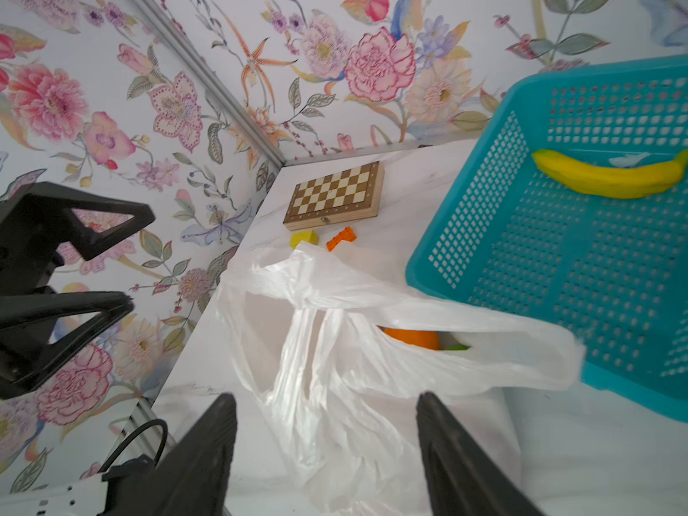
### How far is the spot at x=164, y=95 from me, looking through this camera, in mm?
Roughly 666 mm.

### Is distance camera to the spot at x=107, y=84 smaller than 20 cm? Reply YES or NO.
NO.

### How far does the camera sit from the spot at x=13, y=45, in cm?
Roughly 46.4 cm.

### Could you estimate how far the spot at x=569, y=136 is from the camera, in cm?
Roughly 44.5 cm.

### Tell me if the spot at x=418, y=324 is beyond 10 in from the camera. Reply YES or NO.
NO.

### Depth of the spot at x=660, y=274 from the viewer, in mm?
Roughly 342 mm.

